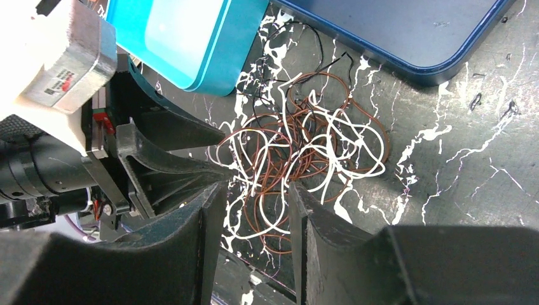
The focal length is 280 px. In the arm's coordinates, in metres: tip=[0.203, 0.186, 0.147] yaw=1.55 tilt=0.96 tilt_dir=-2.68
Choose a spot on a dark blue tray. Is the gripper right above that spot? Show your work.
Dark blue tray: at (420, 35)
Where the gripper would land: (338, 166)
Error right in the picture ≈ 0.067 m
Error up in the picture ≈ 0.107 m
Picture right, in the arm's axes = (cos(yaw), sin(yaw)) = (cos(1.55), sin(1.55)) = (0.021, 1.000)
Picture up, in the arm's axes = (-sin(yaw), cos(yaw)) = (-1.000, 0.021)
Move = error right × picture right + error up × picture up = 0.067 × (0.021, 1.000) + 0.107 × (-1.000, 0.021) = (-0.106, 0.069) m
New position = tip + move = (0.203, 0.186) + (-0.106, 0.069) = (0.097, 0.255) m
Length of the move = √((-0.106)² + 0.069²) = 0.126 m
Lined up (within 0.02 m)? 0.126 ≥ 0.02, so no
